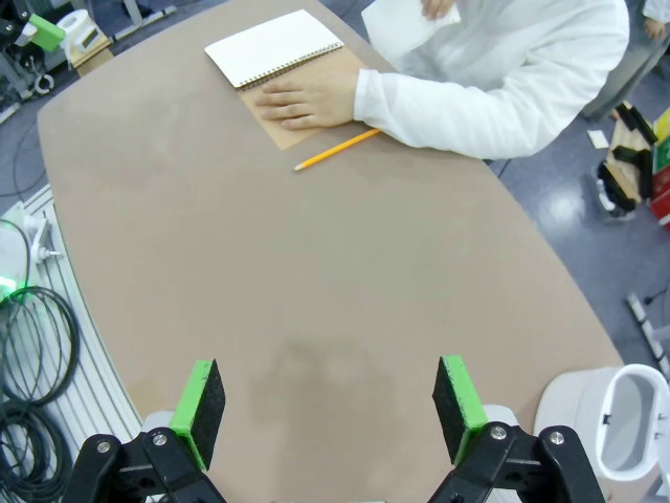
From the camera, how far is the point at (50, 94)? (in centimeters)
It's about 161.4 centimeters away.

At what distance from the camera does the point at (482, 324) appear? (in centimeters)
Somewhere near 46.4 centimeters.

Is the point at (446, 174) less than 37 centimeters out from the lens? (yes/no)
No

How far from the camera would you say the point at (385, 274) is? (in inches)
About 18.8 inches from the camera.

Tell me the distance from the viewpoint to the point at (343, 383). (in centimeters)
Roughly 43.4 centimeters from the viewpoint.

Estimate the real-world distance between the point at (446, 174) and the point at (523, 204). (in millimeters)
~1242 millimeters

